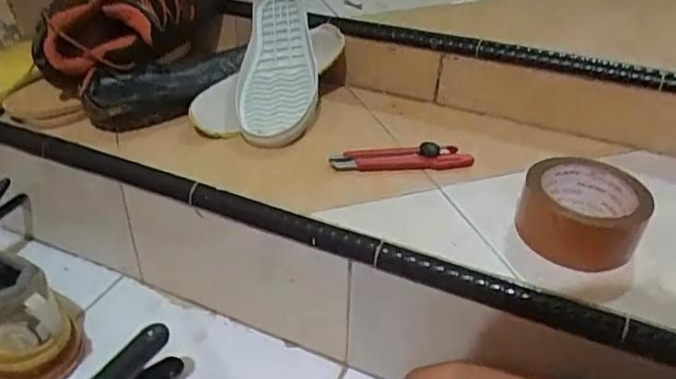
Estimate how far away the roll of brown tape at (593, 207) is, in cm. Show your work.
Edge pixels: (514, 215), (652, 214)
Physical span ≈ 12.1 cm
Apparent span = sqrt((652 - 514)^2 + (215 - 214)^2) = 138 px
Focal length ≈ 570 px
Distance from the camera = focal length * physical span / apparent span = 570 * 12.1 / 138 = 50.0 cm
